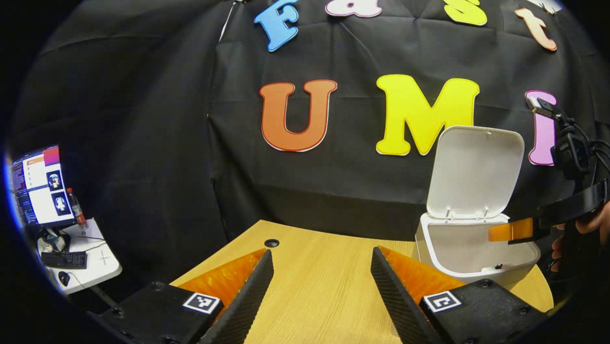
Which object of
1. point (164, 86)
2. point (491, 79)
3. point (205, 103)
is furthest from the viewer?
point (205, 103)

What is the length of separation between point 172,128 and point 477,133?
37.33 inches

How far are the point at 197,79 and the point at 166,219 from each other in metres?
0.69

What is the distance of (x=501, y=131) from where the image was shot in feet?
0.68

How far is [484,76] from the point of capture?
43.1 centimetres

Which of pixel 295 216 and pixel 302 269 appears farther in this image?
pixel 295 216

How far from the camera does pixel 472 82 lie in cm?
45.8

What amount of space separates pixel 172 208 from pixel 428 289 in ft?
3.02

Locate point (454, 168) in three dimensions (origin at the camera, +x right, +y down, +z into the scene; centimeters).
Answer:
(23.6, -0.5, 27.1)

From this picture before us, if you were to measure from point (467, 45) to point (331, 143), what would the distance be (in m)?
0.66

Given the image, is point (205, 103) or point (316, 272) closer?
point (316, 272)

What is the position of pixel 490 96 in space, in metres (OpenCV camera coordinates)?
(0.597, -0.278, 0.436)

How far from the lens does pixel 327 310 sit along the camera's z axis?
40.4cm

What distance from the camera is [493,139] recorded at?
22.0 cm

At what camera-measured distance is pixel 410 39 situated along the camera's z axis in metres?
0.50

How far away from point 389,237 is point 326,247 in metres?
0.25

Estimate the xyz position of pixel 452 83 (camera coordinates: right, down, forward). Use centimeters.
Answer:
(46.7, -32.2, 48.8)

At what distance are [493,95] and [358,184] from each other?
1.975ft

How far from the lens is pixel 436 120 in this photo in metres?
0.54

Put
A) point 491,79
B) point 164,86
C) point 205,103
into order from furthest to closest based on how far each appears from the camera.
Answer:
point 205,103 > point 164,86 > point 491,79

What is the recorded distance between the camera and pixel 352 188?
27.49 inches

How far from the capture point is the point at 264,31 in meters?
0.66
